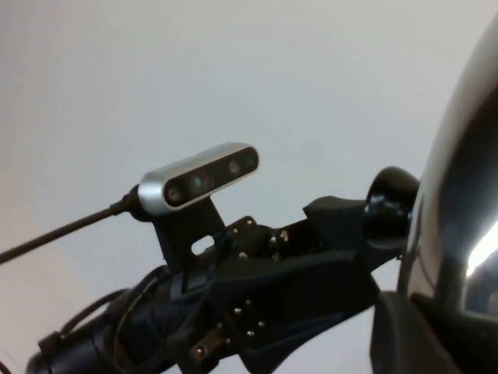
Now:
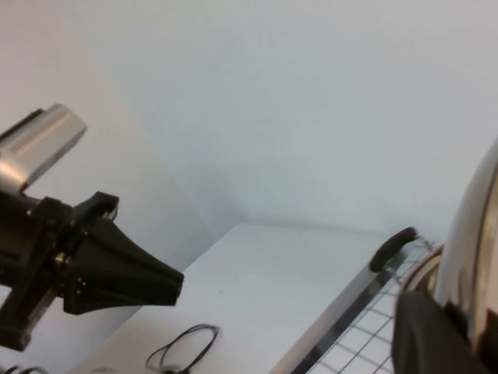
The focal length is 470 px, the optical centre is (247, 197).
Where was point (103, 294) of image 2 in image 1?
moved
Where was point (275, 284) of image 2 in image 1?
out of view
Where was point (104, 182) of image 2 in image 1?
out of view
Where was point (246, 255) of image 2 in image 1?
out of view
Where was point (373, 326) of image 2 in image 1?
out of view
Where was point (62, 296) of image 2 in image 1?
moved
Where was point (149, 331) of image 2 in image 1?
out of view
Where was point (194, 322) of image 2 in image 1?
out of view
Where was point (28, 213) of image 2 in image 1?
moved
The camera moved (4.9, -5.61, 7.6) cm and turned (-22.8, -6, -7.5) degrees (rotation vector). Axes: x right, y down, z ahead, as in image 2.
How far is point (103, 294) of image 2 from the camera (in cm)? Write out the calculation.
In image 1: it moved, so can't triangulate
Depth ~ 31.7 cm
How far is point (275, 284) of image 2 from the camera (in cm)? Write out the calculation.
In image 1: out of view, so can't triangulate
Depth ~ 100.4 cm
